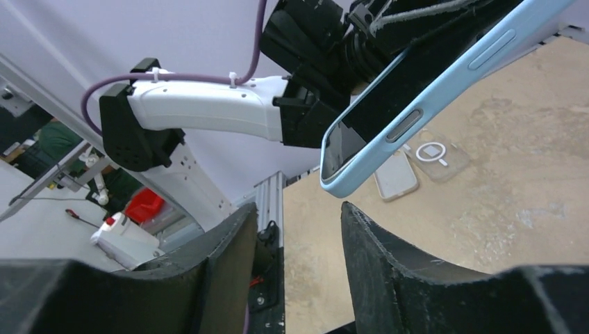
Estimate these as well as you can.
Left of the end effector or right of it, where's the phone at (350, 163)? -> Right
Advance the TCP 3 centimeters along its approach direction: would it remain short of the phone at (350, 163)? -> No
